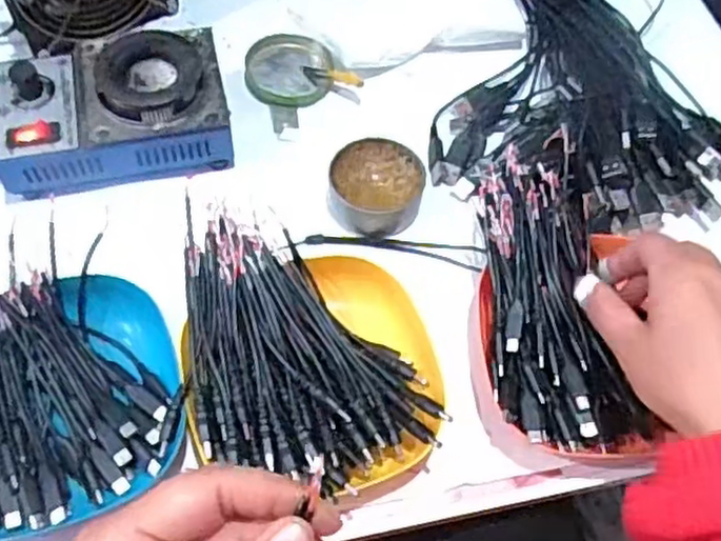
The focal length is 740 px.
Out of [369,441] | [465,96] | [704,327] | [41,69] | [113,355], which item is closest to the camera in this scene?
[704,327]

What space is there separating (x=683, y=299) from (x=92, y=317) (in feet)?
1.07

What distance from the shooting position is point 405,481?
1.354 feet

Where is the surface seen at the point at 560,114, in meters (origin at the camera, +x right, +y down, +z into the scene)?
(0.137, -0.107, 0.506)

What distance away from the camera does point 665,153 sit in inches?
19.85

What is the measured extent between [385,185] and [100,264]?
18.8 centimetres

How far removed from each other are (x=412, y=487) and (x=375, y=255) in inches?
6.05

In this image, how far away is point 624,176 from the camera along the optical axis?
48.4 cm

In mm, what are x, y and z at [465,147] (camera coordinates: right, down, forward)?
(73, -85, 513)

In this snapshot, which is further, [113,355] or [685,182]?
[685,182]

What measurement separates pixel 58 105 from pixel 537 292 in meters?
0.33

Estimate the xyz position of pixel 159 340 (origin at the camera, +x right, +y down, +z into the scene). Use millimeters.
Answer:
(-117, 41, 431)

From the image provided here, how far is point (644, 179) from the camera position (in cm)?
49.2

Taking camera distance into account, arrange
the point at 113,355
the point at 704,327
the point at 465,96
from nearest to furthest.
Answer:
the point at 704,327 → the point at 113,355 → the point at 465,96

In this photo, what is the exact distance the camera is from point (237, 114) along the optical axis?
0.54 metres

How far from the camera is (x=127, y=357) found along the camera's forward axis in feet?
1.43

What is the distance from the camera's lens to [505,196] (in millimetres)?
452

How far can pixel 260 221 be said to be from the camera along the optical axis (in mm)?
441

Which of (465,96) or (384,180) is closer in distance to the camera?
(384,180)

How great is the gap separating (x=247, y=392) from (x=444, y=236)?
17.5 centimetres

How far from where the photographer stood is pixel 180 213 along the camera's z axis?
433mm

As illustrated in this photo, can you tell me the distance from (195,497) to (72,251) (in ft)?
0.77
